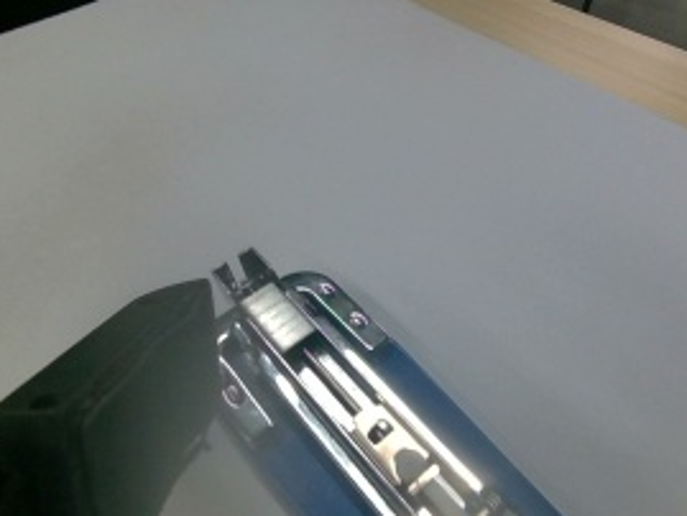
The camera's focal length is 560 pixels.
How distant is the surface at x=159, y=351 from the blue stapler at pixel x=392, y=445? Report lengths in centimetres. Number only.
7.9
Report the depth value at the blue stapler at pixel x=392, y=445. Report lengths in centimetres. Number only.
13.7
For this image, determine the depth of the surface at x=407, y=425. Report lengths in centimetres. Number only.
14.1
depth of the surface at x=159, y=351
Report lengths in centimetres. Number only.
7.5
Determine the additional camera distance of the surface at x=266, y=131 over the surface at x=491, y=151. Report lengths in centimetres. Number only.
3.8
Find the distance between the surface at x=581, y=356 and the camera. Report lengths in centimetres. Number only.
17.6
Depth to the surface at x=425, y=3, please. Report lengths in centimetres. Number only.
40.3
